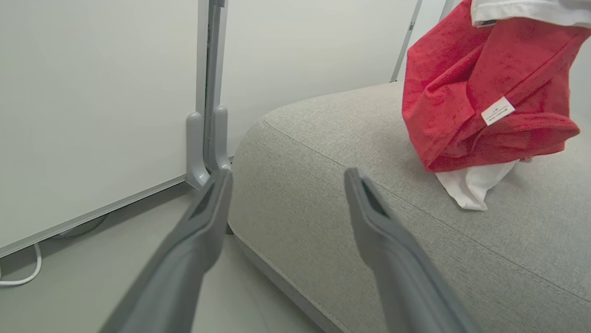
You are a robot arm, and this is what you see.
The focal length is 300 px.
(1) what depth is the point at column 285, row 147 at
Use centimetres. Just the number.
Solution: 44.9
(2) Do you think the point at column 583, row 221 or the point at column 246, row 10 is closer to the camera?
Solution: point at column 583, row 221
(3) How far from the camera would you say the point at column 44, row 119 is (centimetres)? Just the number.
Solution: 46.2
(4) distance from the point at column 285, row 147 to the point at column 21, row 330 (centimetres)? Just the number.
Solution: 51.1
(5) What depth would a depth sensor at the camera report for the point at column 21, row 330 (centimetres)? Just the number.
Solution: 46.4
